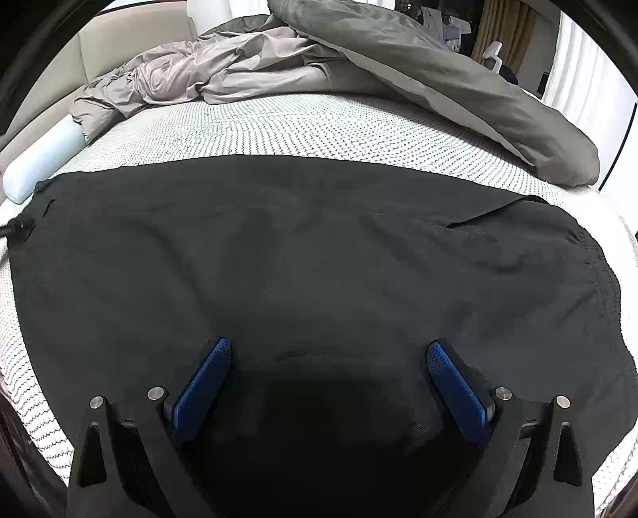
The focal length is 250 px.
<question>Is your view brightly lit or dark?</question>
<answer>Brightly lit</answer>
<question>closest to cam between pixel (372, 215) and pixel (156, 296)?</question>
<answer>pixel (156, 296)</answer>
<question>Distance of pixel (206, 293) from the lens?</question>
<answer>125 mm</answer>
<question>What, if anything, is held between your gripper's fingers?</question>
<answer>Nothing appears to be gripped; the open fingers are over the dark fabric.</answer>
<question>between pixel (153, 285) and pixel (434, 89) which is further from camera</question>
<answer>pixel (434, 89)</answer>
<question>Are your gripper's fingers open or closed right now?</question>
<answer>Open, with fingers spread apart</answer>
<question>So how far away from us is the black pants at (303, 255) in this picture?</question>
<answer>143 mm</answer>
